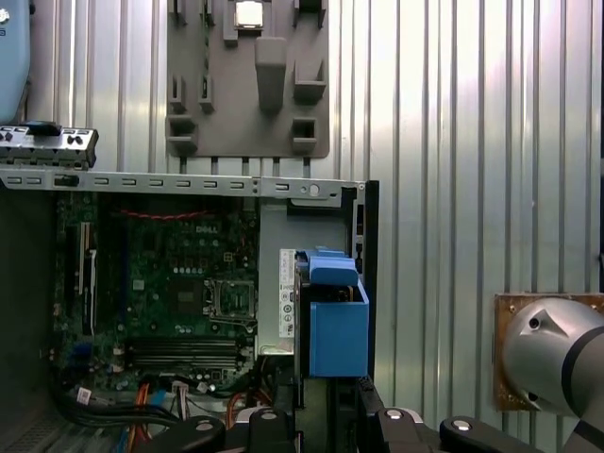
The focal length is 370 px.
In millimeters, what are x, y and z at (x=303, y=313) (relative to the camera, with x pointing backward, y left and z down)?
(-132, 0, 29)

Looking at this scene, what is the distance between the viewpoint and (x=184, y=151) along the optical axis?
46.8 cm

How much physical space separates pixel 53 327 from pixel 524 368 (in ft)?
1.90

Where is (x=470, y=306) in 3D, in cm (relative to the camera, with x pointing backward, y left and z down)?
(-50.0, -22.6, 10.2)

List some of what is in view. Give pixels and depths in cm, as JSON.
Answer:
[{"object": "motherboard", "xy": [189, 302], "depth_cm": 45.7}, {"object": "disk", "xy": [335, 320], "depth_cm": 12.6}]

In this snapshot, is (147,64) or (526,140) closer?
(147,64)

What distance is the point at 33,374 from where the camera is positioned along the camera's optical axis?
1.367 ft

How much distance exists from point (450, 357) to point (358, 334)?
434 mm

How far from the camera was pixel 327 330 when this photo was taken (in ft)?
0.41

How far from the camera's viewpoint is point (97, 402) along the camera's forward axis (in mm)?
393

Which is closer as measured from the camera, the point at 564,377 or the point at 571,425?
the point at 564,377

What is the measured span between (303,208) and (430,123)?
279 millimetres

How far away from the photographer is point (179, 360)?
1.486 feet

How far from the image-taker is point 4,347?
371 millimetres

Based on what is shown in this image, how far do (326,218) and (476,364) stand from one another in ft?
1.10

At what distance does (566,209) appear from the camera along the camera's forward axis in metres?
0.51

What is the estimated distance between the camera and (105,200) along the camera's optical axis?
0.42 meters

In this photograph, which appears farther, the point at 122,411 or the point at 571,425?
the point at 571,425
